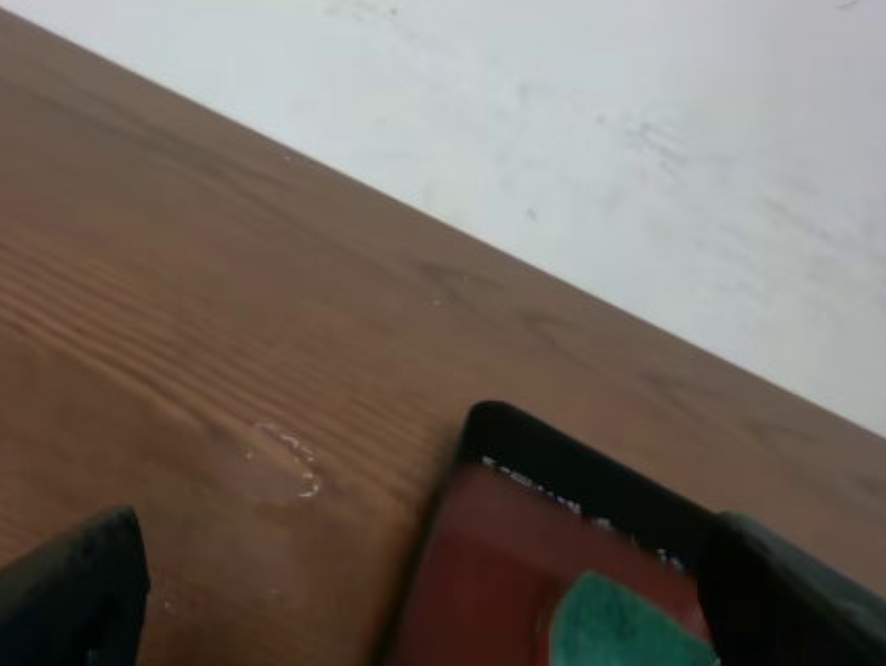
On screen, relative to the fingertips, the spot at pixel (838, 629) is lower.
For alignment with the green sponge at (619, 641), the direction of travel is right.
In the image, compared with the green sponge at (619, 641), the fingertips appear higher.
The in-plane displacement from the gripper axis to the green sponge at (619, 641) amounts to 7.8 cm right and 16.7 cm down.
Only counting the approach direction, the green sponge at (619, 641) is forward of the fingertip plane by 11.3 cm.
